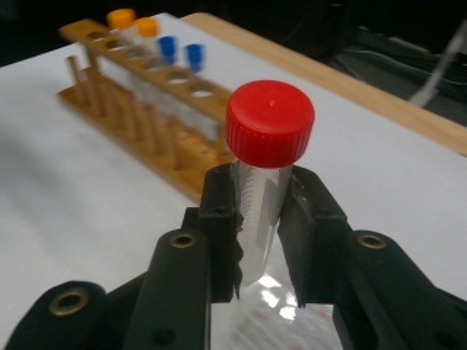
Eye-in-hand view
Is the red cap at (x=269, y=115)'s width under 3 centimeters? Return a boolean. true
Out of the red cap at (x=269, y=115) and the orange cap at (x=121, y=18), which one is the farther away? orange cap
